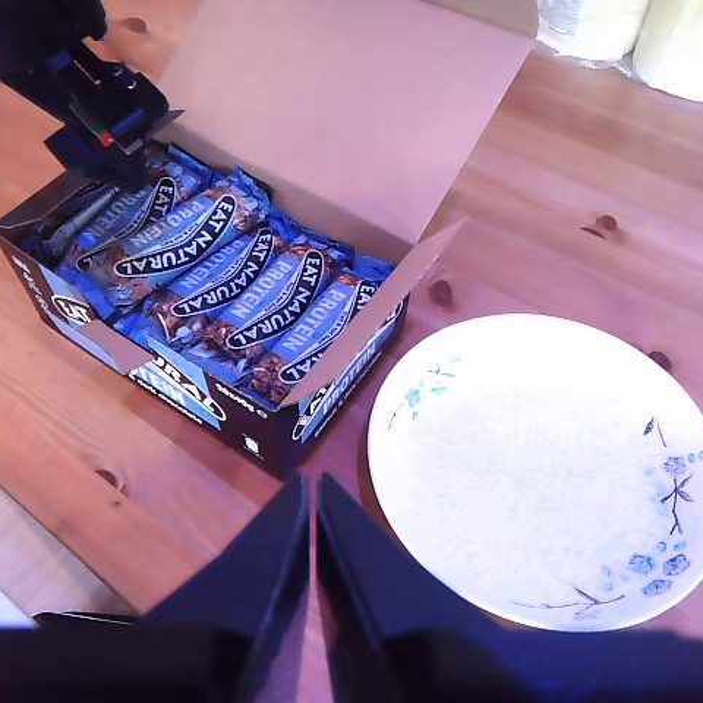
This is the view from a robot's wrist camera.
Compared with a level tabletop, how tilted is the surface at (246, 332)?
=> roughly 3°
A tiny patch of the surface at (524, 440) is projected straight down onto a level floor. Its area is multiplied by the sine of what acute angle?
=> roughly 88°
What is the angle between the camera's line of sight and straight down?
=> roughly 35°
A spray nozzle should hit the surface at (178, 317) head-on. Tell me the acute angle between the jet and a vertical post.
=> roughly 8°
